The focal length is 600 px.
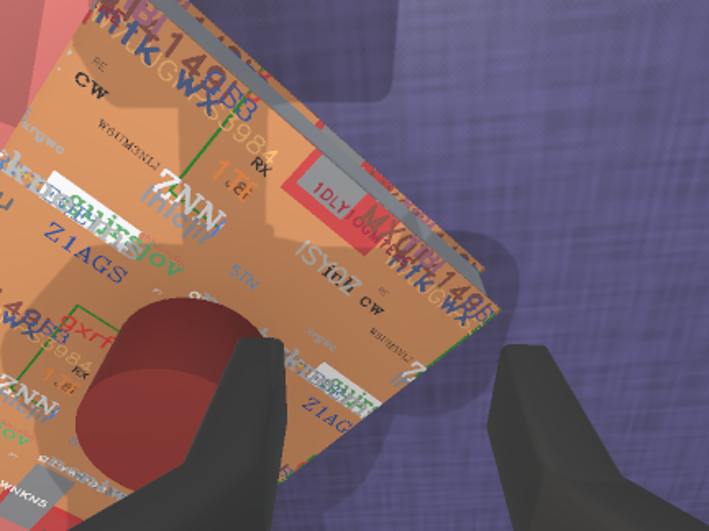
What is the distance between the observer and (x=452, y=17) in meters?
0.16

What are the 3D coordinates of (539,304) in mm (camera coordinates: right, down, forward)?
(60, 13, 199)

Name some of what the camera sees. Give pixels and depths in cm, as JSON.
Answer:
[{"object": "book", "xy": [138, 228], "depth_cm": 15.6}, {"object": "cylinder", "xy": [156, 387], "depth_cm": 14.3}]

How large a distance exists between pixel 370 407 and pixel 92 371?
0.09 metres

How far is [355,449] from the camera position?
23.1 centimetres

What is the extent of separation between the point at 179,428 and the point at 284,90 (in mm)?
92

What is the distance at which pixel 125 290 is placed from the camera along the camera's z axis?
6.52 inches

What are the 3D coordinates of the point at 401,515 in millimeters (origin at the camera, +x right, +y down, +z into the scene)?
(20, 106, 250)

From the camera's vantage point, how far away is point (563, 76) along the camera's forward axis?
16.4 centimetres

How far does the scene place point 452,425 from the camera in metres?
0.23

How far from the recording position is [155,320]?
0.16 m

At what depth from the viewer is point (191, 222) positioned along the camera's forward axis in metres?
0.16

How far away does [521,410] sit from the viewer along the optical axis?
0.07 metres
